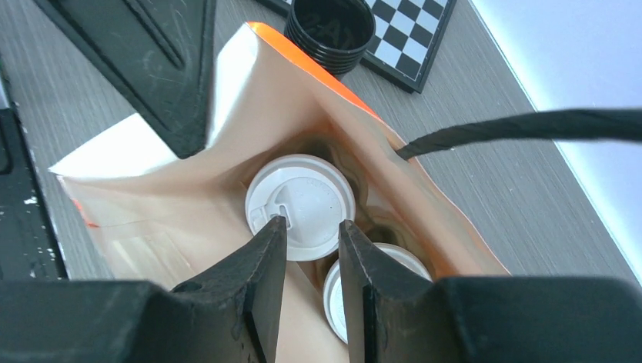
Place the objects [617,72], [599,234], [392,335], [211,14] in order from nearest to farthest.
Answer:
[392,335], [211,14], [617,72], [599,234]

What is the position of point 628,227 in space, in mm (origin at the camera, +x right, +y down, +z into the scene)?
(497, 74, 536)

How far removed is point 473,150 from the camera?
1.663 feet

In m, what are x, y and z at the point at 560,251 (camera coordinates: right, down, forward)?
(0.360, 0.105, 0.497)

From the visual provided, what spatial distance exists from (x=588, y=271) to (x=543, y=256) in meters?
0.088

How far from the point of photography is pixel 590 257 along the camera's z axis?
1.680 feet

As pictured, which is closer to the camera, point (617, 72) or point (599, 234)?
point (617, 72)

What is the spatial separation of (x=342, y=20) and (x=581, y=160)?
47.8 cm

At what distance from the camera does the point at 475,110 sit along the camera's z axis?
1.755 ft

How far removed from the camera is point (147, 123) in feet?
0.423

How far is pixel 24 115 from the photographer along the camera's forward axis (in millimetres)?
338

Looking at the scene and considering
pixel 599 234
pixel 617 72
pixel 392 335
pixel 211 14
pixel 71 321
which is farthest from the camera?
pixel 599 234

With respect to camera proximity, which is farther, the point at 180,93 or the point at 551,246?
the point at 551,246

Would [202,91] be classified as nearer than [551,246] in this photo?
Yes

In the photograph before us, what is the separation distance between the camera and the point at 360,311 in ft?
0.244

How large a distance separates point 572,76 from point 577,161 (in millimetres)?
141

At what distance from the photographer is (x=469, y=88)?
54.7cm

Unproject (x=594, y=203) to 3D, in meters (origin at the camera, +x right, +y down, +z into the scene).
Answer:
(0.456, 0.037, 0.552)

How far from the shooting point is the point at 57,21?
105 mm

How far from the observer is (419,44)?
1.689 feet

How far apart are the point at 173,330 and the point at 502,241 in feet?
1.689

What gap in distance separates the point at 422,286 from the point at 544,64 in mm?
648

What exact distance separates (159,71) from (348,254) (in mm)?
98
